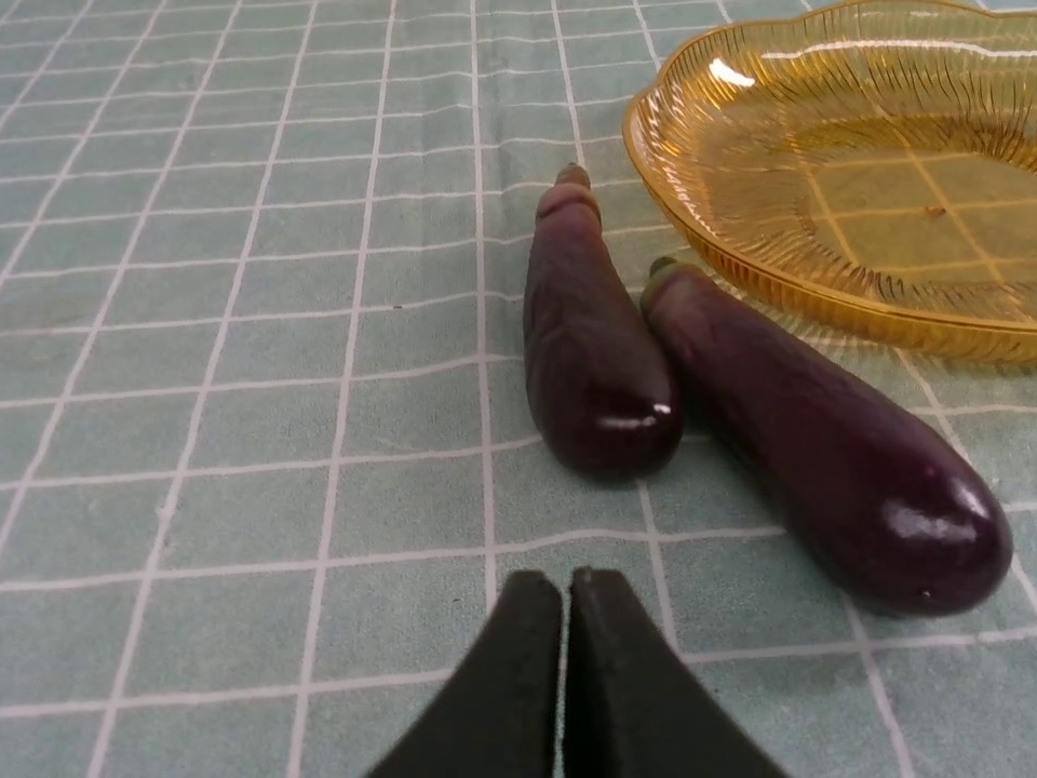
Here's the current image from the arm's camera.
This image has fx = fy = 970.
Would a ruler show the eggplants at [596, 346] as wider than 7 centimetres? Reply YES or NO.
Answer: NO
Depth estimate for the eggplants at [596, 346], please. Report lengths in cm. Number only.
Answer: 27.0
